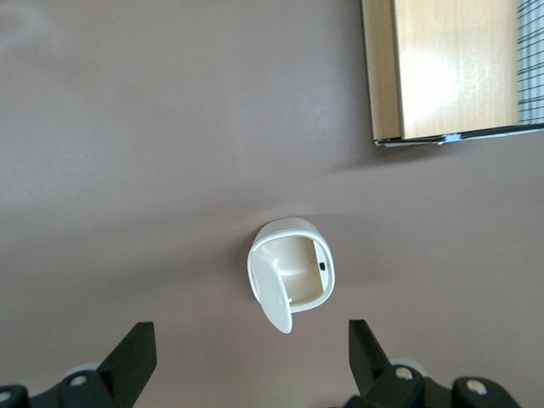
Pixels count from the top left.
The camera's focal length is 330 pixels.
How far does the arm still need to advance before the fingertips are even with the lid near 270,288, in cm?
Looks like 34.7 centimeters.
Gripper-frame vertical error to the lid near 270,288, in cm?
Go 12.4 centimeters down.
